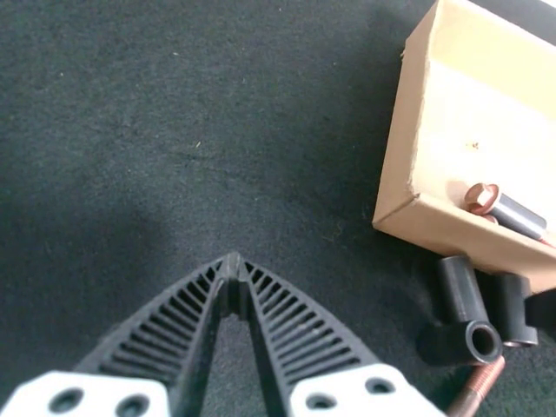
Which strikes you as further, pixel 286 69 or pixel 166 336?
pixel 286 69

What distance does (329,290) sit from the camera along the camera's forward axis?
18.0 cm

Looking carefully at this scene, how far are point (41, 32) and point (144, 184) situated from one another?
9.8cm

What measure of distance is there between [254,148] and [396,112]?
0.09 meters

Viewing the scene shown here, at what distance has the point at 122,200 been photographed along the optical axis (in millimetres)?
173

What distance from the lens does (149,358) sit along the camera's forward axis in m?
0.09

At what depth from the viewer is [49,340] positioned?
0.14 metres

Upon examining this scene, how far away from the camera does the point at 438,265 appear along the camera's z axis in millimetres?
192

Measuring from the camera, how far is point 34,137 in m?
0.17

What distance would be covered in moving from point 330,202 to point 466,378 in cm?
10.0

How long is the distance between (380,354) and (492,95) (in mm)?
192

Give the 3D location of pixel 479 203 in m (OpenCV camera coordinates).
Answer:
(0.108, 0.001, 0.204)

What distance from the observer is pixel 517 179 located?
23.6 centimetres

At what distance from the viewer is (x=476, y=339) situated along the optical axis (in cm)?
16.8

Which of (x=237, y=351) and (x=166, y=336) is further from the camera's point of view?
(x=237, y=351)

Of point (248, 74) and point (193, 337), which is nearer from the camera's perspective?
point (193, 337)

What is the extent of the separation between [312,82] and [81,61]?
123 millimetres

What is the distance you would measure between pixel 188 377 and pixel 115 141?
13.2cm

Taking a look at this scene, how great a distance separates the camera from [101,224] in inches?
6.56

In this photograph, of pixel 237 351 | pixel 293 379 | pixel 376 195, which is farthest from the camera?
pixel 376 195

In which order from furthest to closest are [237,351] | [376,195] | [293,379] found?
[376,195] > [237,351] > [293,379]

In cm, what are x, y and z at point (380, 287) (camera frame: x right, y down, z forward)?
(5.3, 4.0, 18.7)

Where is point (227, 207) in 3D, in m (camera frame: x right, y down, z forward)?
(-0.019, 0.002, 0.184)
